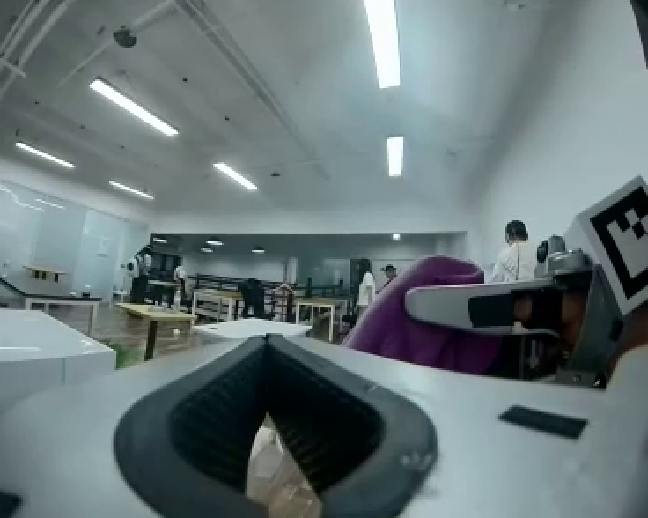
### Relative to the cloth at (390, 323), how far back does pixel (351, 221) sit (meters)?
5.15m

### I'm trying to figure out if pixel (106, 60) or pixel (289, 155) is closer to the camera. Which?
pixel (106, 60)

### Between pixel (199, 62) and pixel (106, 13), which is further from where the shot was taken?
pixel (199, 62)

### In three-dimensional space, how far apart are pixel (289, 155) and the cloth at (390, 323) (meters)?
4.83m

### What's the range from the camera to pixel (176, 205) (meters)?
5.28m

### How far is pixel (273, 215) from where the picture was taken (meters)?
5.36m

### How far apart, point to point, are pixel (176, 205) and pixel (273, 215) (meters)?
2.29m

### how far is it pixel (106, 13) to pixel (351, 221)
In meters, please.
5.06m

